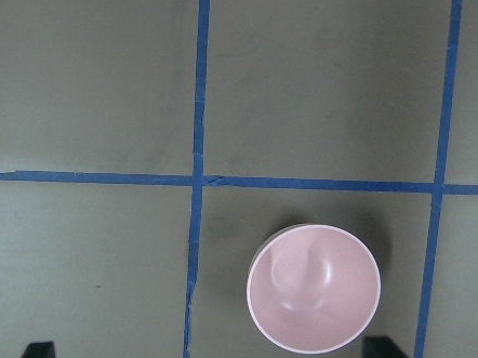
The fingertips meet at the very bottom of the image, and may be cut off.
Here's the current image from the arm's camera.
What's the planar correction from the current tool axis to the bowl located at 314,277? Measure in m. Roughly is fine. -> 0.13 meters right and 0.08 meters down
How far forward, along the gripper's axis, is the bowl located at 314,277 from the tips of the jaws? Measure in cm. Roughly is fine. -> 33 centimeters
